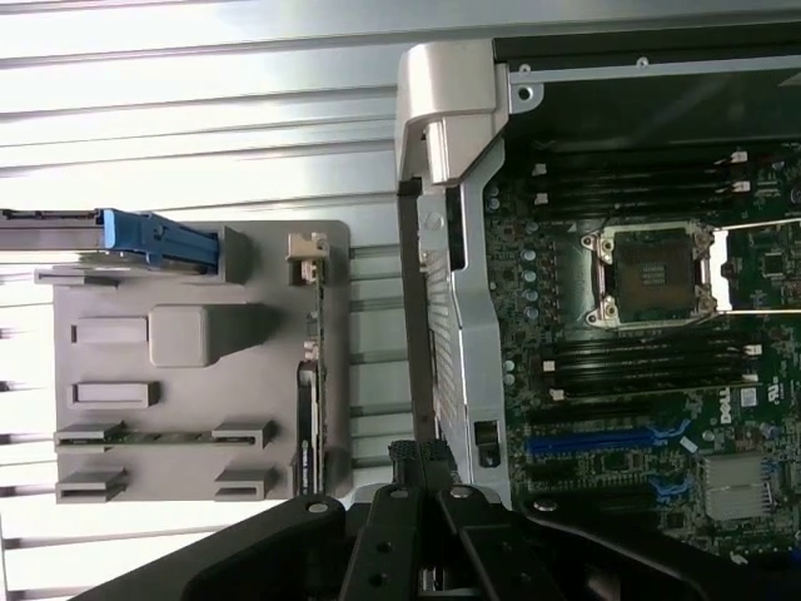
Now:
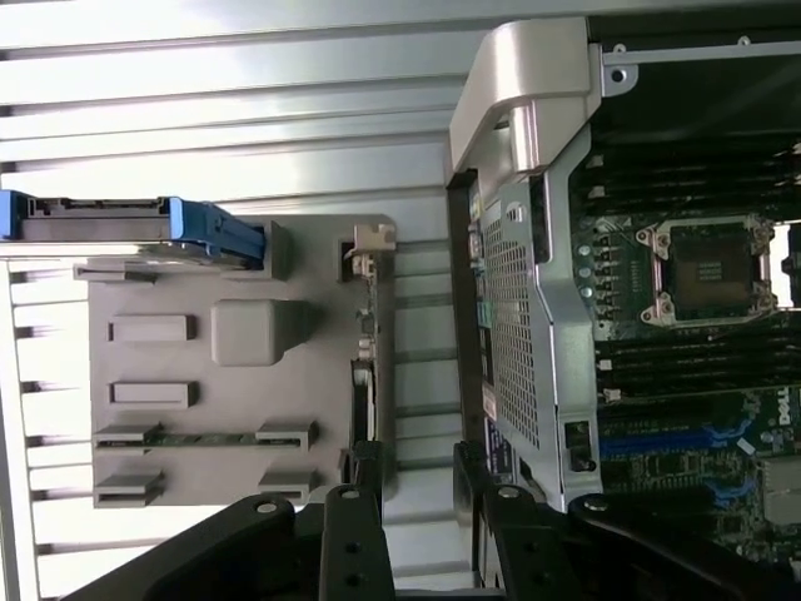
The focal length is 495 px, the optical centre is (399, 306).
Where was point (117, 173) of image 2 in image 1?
[81, 180]
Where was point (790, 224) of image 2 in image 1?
[728, 230]
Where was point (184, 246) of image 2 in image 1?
[122, 254]
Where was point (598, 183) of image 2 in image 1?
[542, 190]
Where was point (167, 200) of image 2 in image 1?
[102, 212]
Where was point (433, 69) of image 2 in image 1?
[387, 79]
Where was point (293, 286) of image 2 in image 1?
[251, 289]
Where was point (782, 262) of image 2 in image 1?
[721, 266]
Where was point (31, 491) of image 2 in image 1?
[1, 487]
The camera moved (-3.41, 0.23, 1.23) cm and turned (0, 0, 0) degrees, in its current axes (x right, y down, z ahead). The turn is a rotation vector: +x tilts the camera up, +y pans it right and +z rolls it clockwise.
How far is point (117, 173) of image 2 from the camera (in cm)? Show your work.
In image 1: (81, 180)
Lens distortion: small
Without the rotation = (81, 180) rotated by (0, 0, 0) degrees = (81, 180)
Parallax in x = 81 − 117 = -36 px
Pixels from centre = 81 − 399 = -318 px
Depth = (focal length × move right − pixels from centre × move ahead) / parallax = (495 × (-3.41) − (-318) × 1.23) / (-36) = (-1687.95 − (-391.14)) / (-36) = -1296.81 / (-36) = 36.0 cm
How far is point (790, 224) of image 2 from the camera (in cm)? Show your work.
In image 1: (728, 230)
Lens distortion: small
Without the rotation = (728, 230) rotated by (0, 0, 0) degrees = (728, 230)
Parallax in x = 728 − 790 = -62 px
Pixels from centre = 728 − 399 = 329 px
Depth = (focal length × move right − pixels from centre × move ahead) / parallax = (495 × (-3.41) − 329 × 1.23) / (-62) = (-1687.95 − 404.67) / (-62) = -2092.62 / (-62) = 33.8 cm
